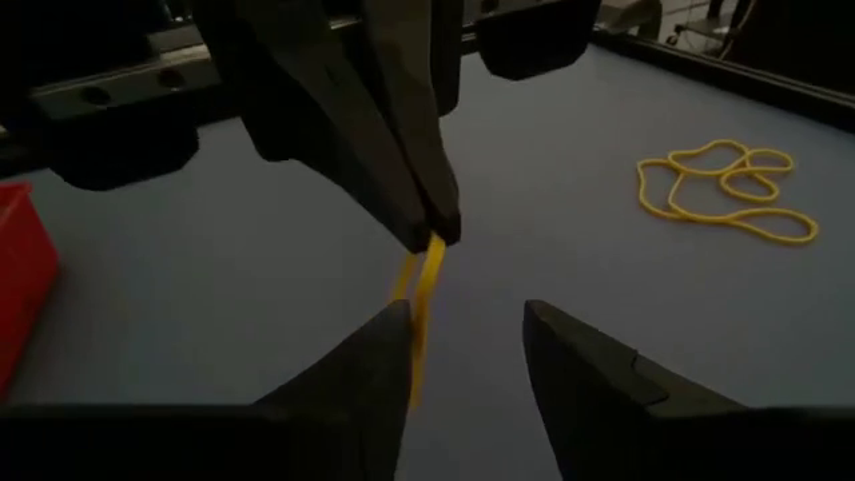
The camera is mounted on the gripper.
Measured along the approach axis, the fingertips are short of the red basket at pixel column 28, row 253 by 6 inches.
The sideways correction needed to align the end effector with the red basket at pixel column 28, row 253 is 10 inches left.
